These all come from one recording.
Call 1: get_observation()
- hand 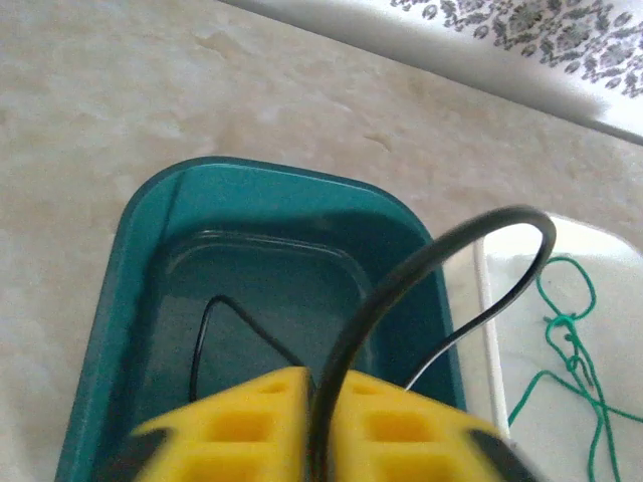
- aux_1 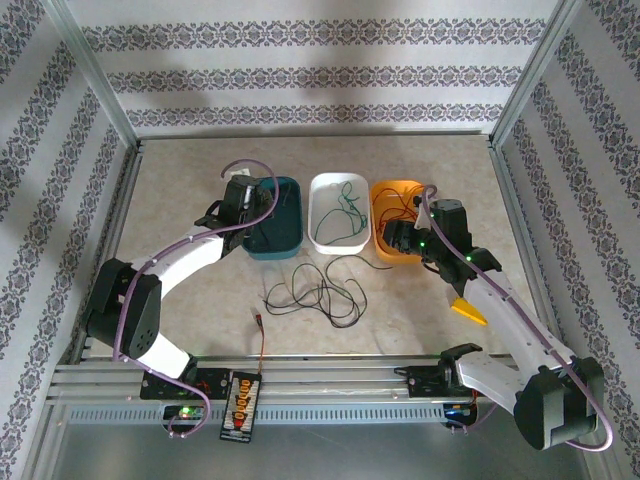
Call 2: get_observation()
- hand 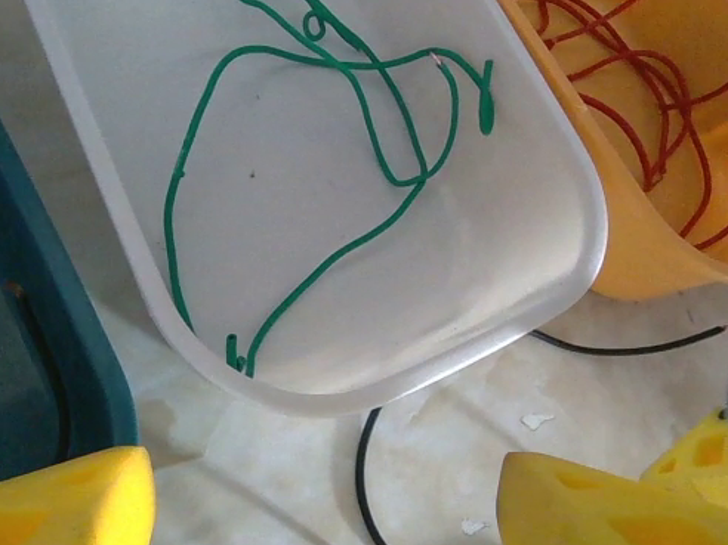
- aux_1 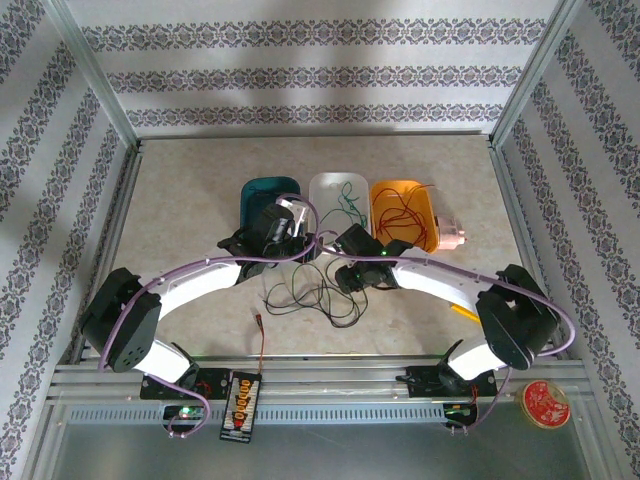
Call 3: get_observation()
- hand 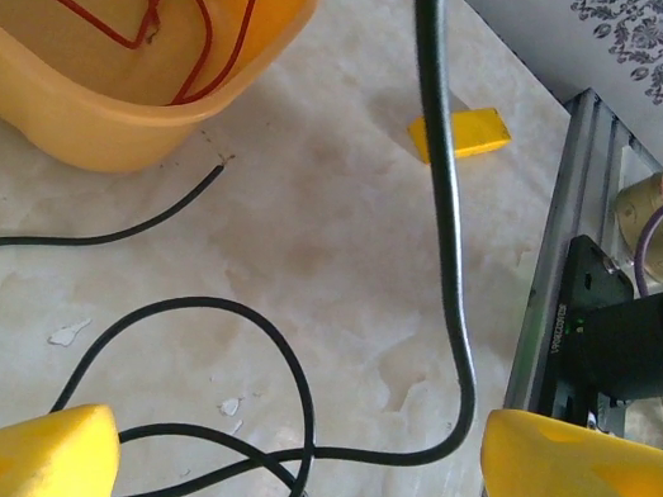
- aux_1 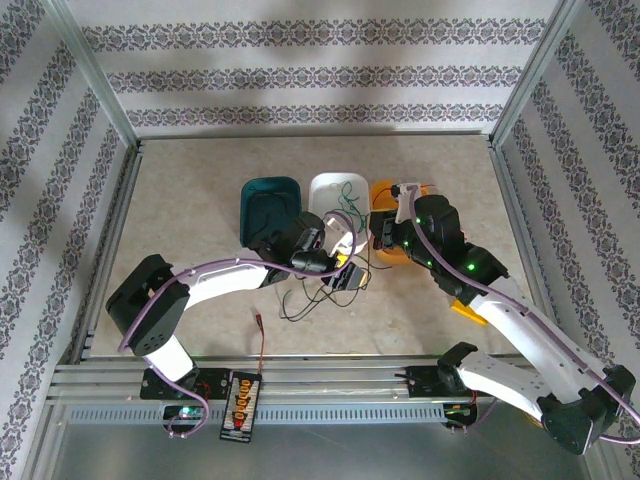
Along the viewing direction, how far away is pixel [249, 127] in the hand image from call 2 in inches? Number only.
9.5
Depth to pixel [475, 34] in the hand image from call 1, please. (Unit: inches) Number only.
15.7
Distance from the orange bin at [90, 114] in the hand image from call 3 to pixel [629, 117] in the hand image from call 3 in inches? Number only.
22.4
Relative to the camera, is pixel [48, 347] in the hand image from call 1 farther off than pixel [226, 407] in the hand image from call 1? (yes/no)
Yes.
